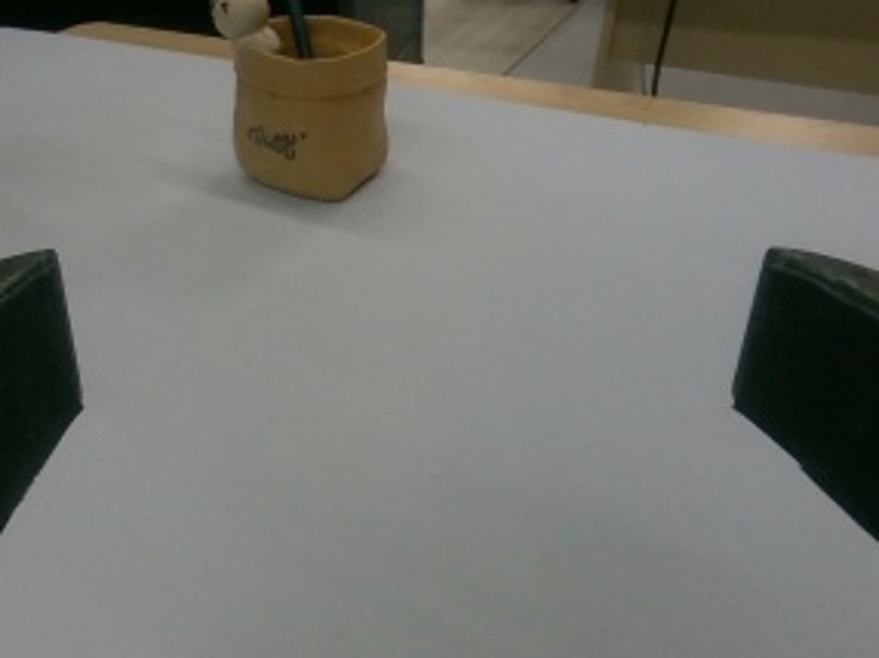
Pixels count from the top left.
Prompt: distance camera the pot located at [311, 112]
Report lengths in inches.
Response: About 12.9 inches from the camera.

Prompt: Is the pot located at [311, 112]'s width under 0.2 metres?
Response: Yes

